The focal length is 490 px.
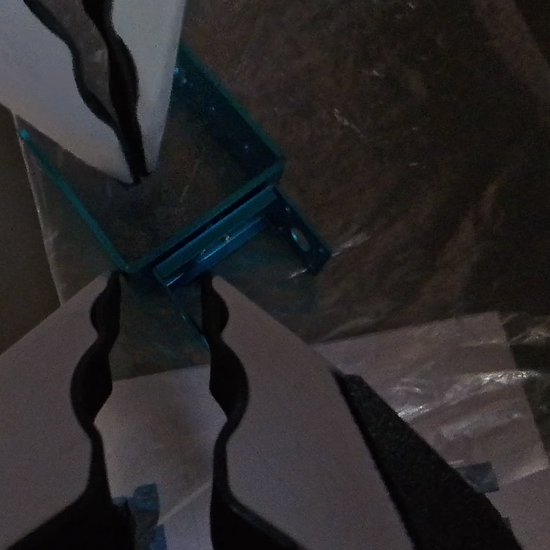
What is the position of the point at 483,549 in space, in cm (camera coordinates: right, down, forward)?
(2.6, 3.7, 6.9)

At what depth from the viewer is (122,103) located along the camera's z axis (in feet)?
0.421

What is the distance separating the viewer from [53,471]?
0.066 meters

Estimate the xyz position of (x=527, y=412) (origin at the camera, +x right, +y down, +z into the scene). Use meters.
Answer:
(0.068, 0.040, 0.157)

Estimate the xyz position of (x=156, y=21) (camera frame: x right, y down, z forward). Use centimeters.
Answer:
(-3.0, -5.9, 11.7)

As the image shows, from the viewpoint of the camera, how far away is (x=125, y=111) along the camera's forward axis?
0.129 meters

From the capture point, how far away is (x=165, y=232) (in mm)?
159

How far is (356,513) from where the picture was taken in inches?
2.77

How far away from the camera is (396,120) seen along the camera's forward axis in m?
0.183

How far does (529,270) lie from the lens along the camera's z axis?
171 mm

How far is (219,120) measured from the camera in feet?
0.531

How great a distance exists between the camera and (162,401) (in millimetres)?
143

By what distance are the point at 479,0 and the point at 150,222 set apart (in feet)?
0.453
